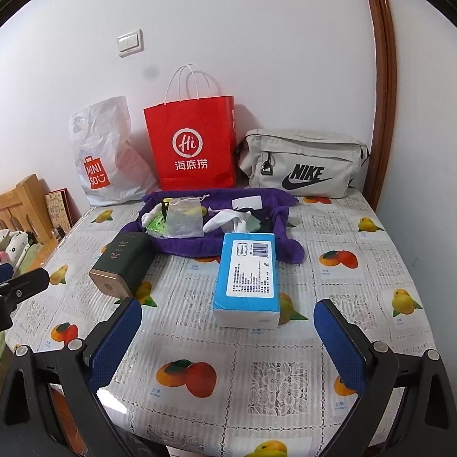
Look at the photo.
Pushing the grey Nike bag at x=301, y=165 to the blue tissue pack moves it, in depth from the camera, closer
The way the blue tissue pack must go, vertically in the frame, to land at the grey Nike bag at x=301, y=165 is up.
